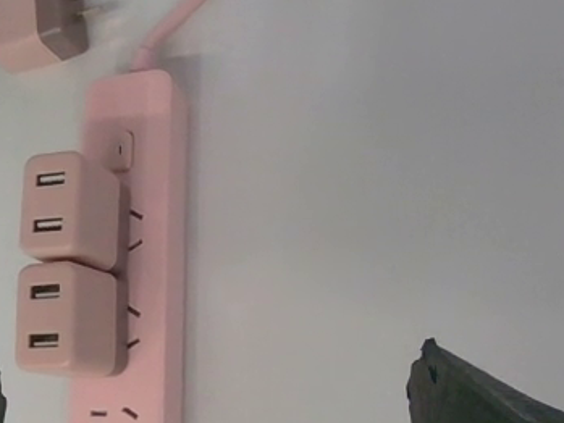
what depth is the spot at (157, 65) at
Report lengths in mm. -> 347 millimetres from the camera.
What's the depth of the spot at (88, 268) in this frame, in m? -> Close to 0.258 metres.
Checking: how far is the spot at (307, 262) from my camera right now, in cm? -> It's about 30.6 centimetres away.
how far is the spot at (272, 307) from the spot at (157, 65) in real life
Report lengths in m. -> roughly 0.135 metres
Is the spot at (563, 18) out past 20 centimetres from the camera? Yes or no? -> yes
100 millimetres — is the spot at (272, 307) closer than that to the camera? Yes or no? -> no
